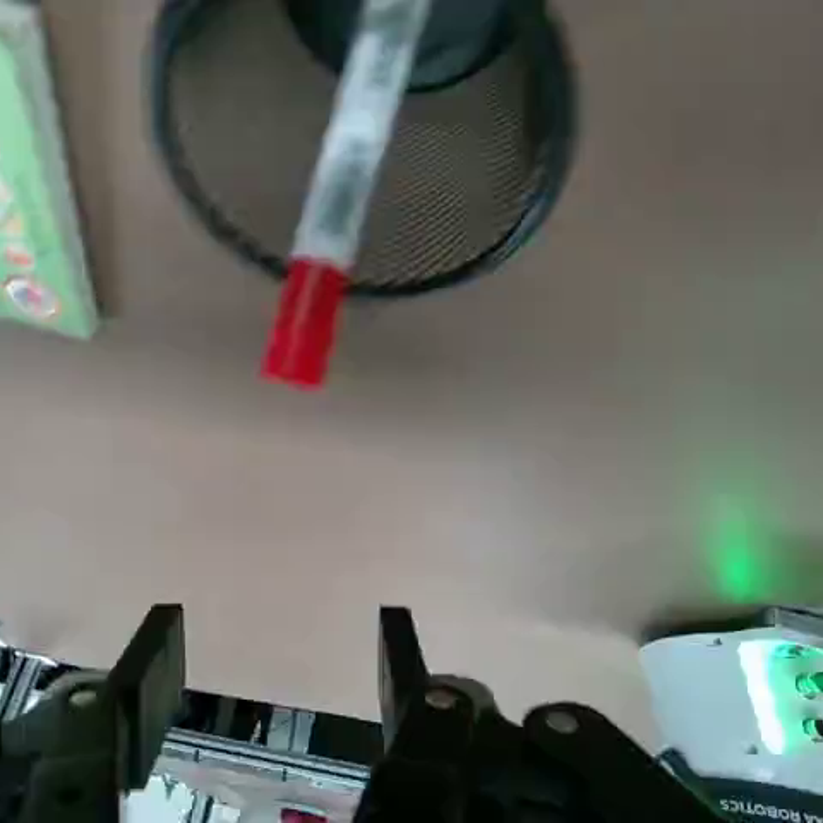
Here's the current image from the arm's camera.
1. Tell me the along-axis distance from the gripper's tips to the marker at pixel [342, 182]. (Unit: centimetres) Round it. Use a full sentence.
In the gripper's forward direction, the gap from the tips to the marker at pixel [342, 182] measures 6 cm.
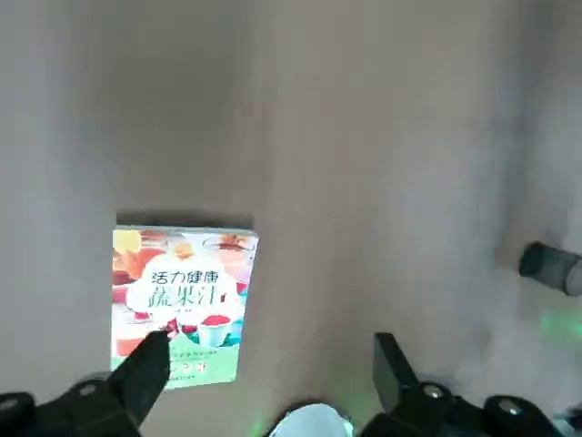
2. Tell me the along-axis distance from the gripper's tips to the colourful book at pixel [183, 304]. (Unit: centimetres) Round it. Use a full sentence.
In the gripper's forward direction, the gap from the tips to the colourful book at pixel [183, 304] measures 29 cm.
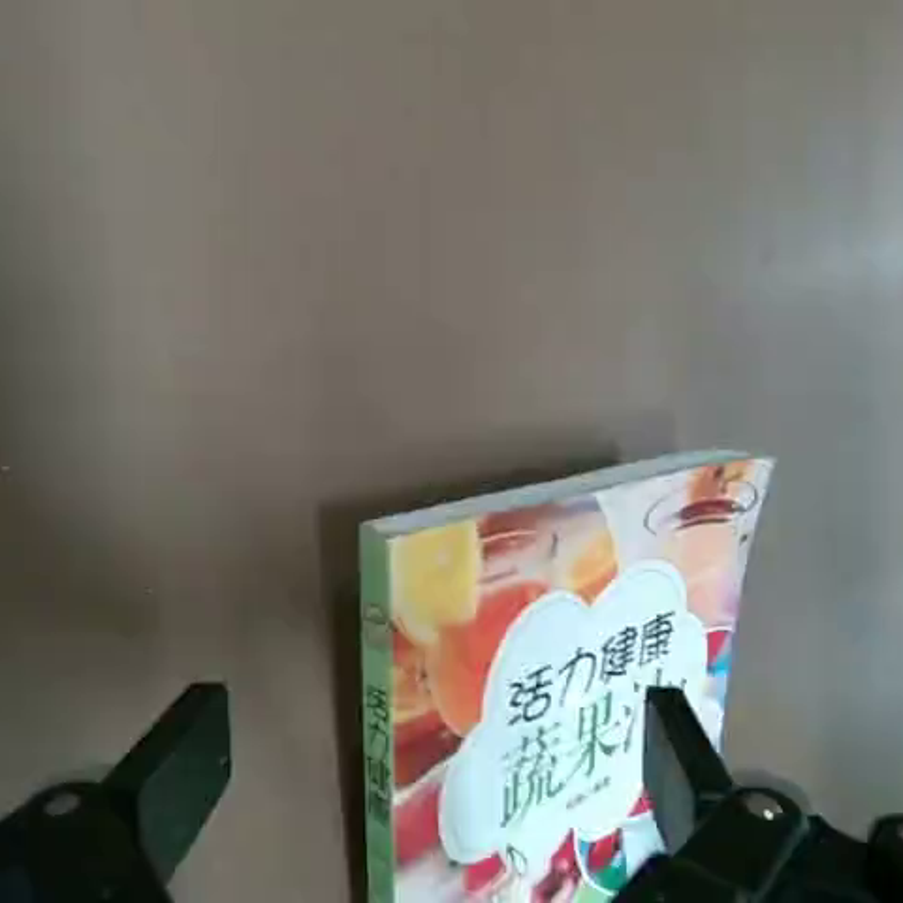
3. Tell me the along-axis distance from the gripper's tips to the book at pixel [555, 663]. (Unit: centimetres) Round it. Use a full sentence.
In the gripper's forward direction, the gap from the tips to the book at pixel [555, 663] measures 7 cm.
